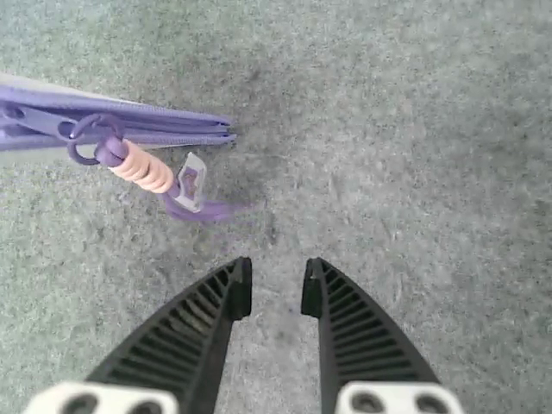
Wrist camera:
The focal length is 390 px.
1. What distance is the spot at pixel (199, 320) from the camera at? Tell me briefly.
I'd estimate 10.1 cm.
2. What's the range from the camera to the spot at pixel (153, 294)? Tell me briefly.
Looks like 31.6 cm.
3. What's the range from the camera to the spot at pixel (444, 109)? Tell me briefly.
29.3 cm from the camera.
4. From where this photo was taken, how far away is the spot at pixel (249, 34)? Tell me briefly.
Depth: 33.6 cm.
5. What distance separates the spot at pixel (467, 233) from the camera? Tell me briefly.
27.6 cm or so.
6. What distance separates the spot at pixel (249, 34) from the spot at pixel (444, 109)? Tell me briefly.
Just about 17.3 cm.
